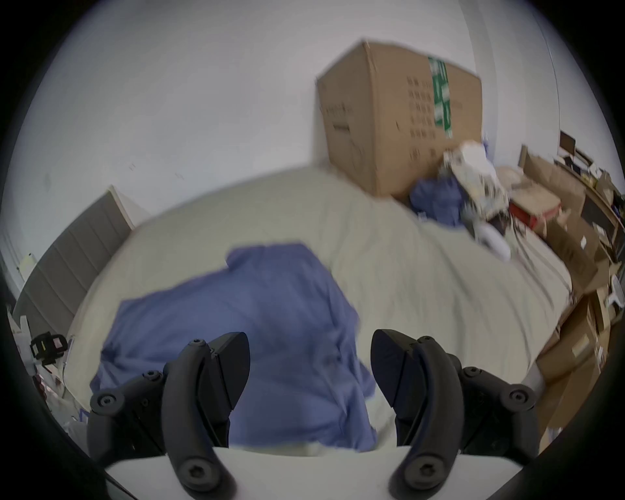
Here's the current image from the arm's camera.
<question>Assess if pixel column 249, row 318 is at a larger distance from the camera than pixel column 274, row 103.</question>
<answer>no</answer>
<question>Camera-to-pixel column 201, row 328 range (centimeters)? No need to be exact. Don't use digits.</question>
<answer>thirty centimetres</answer>
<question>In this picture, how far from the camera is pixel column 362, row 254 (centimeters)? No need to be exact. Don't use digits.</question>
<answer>thirty-nine centimetres</answer>
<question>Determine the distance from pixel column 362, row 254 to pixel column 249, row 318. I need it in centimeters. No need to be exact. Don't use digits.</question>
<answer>twenty-six centimetres</answer>
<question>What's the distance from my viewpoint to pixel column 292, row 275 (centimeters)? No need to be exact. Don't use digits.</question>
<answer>thirty-six centimetres</answer>
